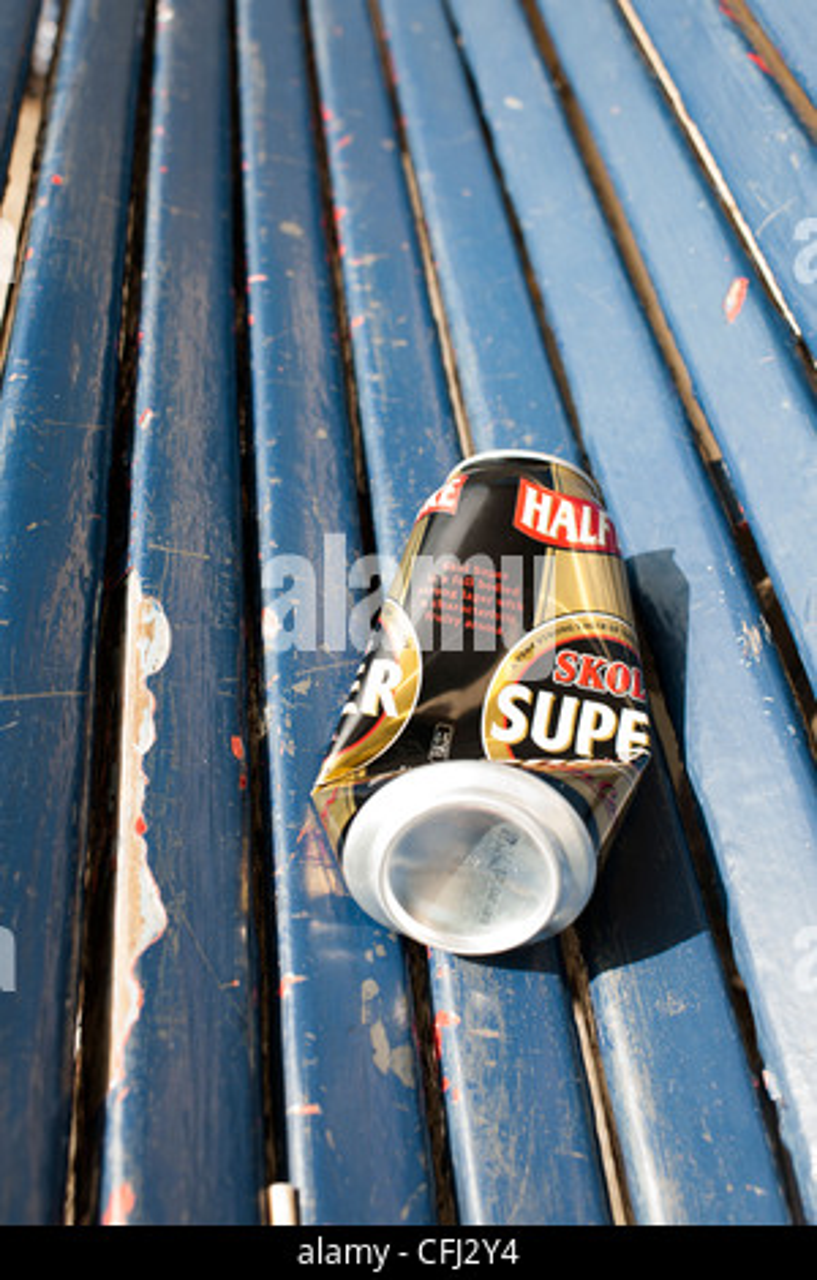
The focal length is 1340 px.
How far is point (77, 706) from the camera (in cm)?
35.2
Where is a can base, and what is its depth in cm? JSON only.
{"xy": [469, 856], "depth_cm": 29.7}
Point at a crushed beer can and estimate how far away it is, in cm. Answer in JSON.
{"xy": [494, 712], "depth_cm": 31.6}
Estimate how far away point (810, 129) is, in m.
0.446
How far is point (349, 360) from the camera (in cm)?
47.2
